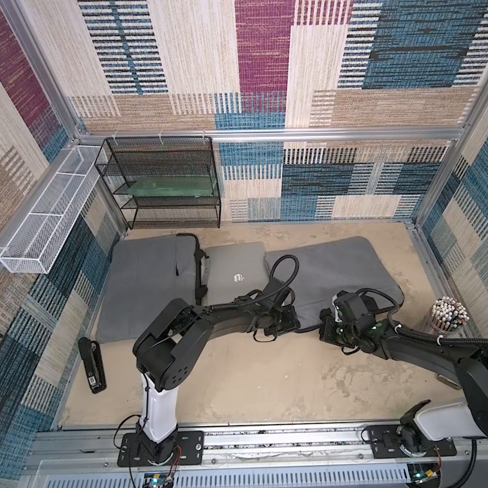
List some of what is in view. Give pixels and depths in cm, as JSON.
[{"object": "grey zippered laptop sleeve", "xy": [176, 264], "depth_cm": 107.5}, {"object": "black wire mesh shelf", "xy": [171, 187], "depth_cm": 95.5}, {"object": "green board on shelf", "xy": [171, 187], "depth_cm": 95.5}]
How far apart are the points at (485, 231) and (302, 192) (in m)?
0.593
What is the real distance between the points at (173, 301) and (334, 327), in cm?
45.9
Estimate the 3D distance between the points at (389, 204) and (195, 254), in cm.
77.8
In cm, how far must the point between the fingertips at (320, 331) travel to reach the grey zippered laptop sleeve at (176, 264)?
53.4
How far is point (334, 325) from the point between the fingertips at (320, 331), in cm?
10.4
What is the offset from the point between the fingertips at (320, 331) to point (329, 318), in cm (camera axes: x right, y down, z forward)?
0.5, -5.9, -9.2
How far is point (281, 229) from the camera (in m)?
1.214
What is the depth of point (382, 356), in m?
0.652
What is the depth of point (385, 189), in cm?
116.6
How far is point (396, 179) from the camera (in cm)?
113.6
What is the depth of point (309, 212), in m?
1.247
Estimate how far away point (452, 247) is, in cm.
107.6
